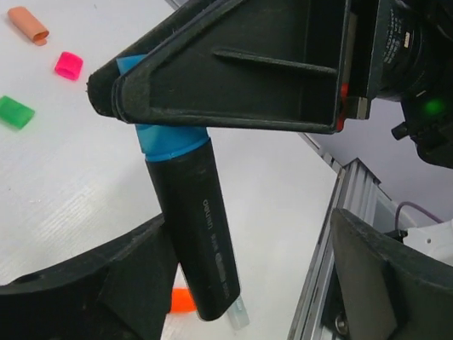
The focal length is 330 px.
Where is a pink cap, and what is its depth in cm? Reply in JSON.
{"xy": [69, 64], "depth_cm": 41.4}
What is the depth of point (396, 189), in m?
0.81
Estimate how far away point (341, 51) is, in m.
0.13
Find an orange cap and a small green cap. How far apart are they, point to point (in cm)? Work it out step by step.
Orange cap: at (183, 303), depth ≈ 37.6 cm
Small green cap: at (10, 111), depth ≈ 34.9 cm
Gap across the image ≈ 27.7 cm
Depth gap = 37.6 − 34.9 = 2.7 cm
Distance = √(gap across the image² + depth gap²) = √(27.7² + 2.7²) = 27.8 cm
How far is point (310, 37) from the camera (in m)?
0.14
